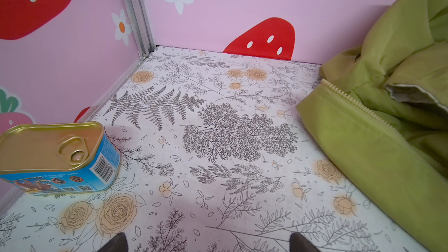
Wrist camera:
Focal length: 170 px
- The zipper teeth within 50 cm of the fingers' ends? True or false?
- True.
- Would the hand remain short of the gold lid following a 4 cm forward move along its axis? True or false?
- True.
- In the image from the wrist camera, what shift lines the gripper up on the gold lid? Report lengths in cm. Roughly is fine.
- 17 cm left, 2 cm up.
